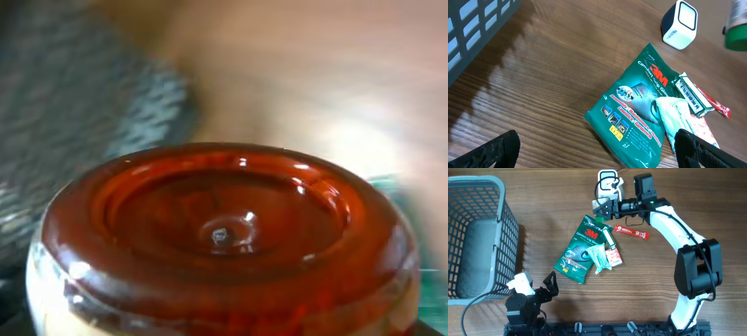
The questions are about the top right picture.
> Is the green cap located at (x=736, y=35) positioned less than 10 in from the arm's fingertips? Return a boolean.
false
